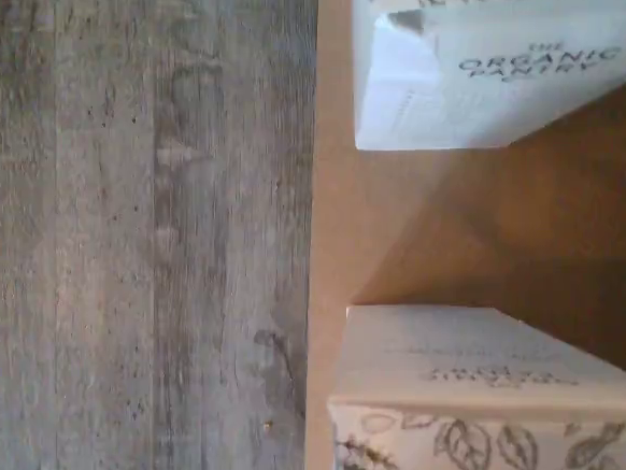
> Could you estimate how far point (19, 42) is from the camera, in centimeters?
It's 36.8 centimeters away.
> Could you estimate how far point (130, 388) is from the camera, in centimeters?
It's 36.9 centimeters away.
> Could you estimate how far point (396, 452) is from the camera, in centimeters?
It's 10.6 centimeters away.
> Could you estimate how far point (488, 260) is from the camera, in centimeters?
It's 28.9 centimeters away.
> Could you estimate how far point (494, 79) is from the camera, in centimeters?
It's 14.0 centimeters away.
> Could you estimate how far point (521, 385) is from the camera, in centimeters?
It's 11.9 centimeters away.
